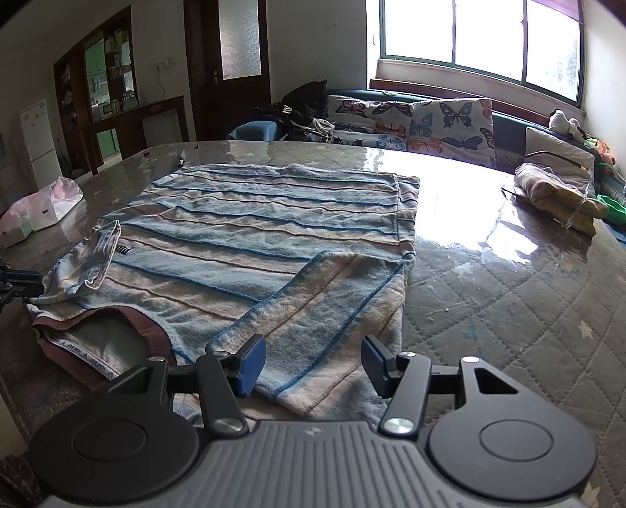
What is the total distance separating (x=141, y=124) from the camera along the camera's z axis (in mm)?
2484

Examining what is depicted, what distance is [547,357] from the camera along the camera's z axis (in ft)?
0.525

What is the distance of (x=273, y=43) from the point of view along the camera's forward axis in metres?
1.731

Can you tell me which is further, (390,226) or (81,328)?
(390,226)

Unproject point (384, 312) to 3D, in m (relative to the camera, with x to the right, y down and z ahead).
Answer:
(0.048, 0.028, 0.190)

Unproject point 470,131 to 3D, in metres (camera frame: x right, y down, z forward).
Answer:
(0.982, -0.872, 1.471)

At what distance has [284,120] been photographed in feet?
5.014

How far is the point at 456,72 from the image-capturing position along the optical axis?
1.854m

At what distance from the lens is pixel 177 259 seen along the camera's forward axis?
0.267m

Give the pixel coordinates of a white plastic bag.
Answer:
(47, 203)

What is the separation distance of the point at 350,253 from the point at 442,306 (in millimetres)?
86

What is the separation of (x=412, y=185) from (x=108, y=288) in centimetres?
39.6

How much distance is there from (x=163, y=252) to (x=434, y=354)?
269 mm

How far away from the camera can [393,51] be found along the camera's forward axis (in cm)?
204.9

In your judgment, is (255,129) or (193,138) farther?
(193,138)

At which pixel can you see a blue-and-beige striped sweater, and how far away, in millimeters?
[254,218], 326 millimeters

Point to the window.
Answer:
[477, 39]

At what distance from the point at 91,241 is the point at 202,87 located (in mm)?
2725

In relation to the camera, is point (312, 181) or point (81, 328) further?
point (312, 181)

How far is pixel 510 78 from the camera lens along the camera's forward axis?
5.672 feet
